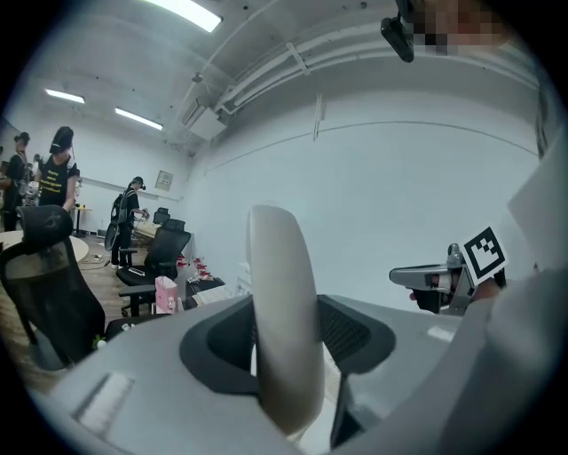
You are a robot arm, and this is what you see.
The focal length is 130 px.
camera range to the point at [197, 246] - 2.3 m
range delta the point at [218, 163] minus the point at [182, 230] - 0.7 m
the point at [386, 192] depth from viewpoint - 0.7 m
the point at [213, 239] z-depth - 1.9 m
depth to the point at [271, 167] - 1.4 m
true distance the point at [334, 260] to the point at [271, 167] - 1.1 m
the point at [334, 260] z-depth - 0.9 m
